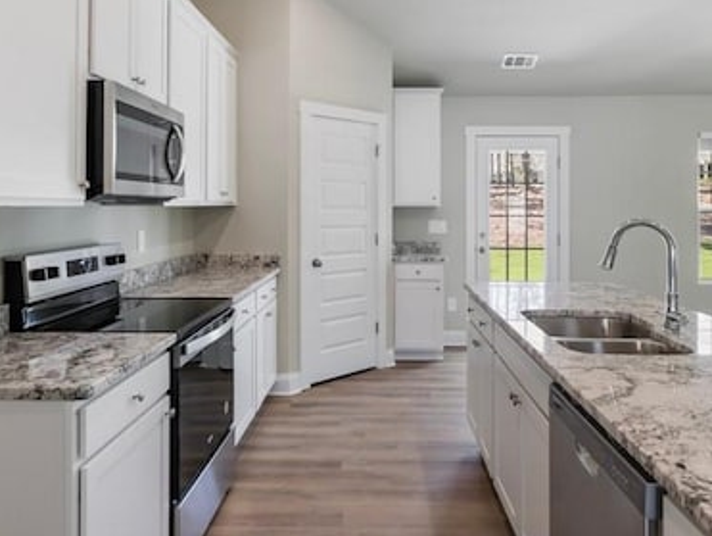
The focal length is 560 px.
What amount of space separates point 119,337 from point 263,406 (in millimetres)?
2052

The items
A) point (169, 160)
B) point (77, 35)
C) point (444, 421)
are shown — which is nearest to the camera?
point (77, 35)

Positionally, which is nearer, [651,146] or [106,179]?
[106,179]

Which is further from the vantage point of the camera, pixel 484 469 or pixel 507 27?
pixel 507 27

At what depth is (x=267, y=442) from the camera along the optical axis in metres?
3.28

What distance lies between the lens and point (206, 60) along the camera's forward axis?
3190 mm

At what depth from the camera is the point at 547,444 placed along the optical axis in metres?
1.73

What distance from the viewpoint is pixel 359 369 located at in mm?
4575

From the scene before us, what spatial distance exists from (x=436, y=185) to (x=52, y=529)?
4084mm

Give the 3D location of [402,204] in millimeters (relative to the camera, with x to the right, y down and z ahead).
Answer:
(415, -589, 5013)

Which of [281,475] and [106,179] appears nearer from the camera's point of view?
[106,179]

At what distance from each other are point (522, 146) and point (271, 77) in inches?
109

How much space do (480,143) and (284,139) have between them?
235 centimetres

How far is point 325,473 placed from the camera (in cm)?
292

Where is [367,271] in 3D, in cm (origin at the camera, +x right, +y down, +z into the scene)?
(9, 1, 452)

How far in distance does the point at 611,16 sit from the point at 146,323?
3.95 m

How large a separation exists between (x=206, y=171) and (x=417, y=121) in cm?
235

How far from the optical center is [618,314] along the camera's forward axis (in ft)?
7.71

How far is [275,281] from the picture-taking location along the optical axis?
3.91 meters

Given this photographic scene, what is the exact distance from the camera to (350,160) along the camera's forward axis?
4.30 meters

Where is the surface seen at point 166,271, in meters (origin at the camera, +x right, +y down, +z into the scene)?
(-1.15, 0.01, 3.44)

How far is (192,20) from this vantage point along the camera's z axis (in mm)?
2911

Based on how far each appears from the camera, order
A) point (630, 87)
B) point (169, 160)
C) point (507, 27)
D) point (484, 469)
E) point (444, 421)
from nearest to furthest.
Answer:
point (169, 160)
point (484, 469)
point (444, 421)
point (507, 27)
point (630, 87)
